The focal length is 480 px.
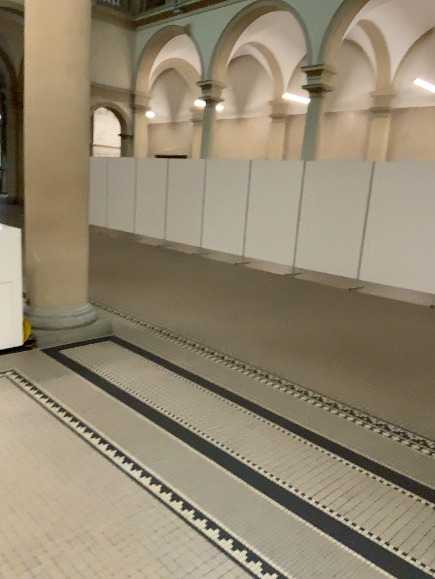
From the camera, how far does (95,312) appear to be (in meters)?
4.71

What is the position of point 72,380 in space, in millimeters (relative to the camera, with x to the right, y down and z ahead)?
(-1045, 661, 3473)

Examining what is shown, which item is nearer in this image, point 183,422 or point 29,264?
point 183,422

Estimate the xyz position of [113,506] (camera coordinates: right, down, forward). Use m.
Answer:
(-0.47, 0.99, 2.18)

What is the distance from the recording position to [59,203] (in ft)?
13.4

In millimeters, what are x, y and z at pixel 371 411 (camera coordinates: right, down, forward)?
(1046, 847, 3312)

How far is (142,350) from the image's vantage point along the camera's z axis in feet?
13.8

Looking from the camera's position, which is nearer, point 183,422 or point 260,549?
point 260,549

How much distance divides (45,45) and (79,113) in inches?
21.6

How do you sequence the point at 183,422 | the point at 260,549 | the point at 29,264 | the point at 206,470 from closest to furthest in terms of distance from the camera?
the point at 260,549
the point at 206,470
the point at 183,422
the point at 29,264

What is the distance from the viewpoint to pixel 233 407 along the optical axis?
3.25 m

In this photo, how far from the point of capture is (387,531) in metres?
2.14

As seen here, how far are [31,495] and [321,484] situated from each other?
140cm

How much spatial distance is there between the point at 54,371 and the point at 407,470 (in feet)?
8.13

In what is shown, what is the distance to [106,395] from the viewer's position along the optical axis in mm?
3264

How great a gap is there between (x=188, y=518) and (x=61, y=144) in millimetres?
3086

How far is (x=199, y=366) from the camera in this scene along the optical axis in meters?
3.95

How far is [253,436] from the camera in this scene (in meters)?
2.89

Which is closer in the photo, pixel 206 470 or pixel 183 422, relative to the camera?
pixel 206 470

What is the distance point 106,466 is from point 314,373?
2.04 meters

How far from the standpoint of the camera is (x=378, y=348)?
4621mm

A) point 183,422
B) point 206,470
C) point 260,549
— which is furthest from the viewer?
point 183,422

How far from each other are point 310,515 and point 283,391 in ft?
4.61
